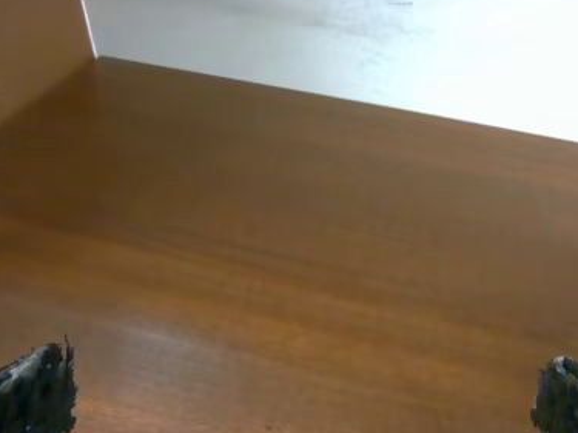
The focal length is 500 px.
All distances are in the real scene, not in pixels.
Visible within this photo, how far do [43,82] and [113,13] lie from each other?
0.17 meters

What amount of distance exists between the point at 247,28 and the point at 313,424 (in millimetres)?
615

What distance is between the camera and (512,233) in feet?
1.97

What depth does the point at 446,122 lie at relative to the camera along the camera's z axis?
0.79 m

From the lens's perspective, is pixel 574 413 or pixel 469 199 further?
pixel 469 199

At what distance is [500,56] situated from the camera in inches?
28.38

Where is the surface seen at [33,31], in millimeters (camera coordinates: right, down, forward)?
(-376, -273, 748)

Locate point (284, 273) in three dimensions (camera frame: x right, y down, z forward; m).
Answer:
(-0.004, 0.060, 0.533)

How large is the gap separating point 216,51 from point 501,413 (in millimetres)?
679

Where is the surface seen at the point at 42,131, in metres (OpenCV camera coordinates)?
(-0.341, -0.118, 0.709)

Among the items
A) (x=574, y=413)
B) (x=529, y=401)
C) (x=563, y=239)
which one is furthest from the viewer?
(x=563, y=239)

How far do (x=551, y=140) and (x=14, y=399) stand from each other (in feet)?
2.77

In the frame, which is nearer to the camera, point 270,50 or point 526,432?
point 526,432

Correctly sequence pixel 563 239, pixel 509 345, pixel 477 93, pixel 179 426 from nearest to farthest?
pixel 179 426 < pixel 509 345 < pixel 563 239 < pixel 477 93

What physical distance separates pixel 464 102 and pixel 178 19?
19.04 inches

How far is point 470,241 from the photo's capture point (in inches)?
23.06

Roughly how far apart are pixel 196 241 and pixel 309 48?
396 millimetres

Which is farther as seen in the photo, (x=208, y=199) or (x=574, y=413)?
(x=208, y=199)

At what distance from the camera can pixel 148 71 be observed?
0.86m

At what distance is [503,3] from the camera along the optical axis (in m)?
0.68

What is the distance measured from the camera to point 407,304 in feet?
1.67

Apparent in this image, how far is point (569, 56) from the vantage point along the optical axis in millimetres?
695

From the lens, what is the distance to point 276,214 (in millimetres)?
602
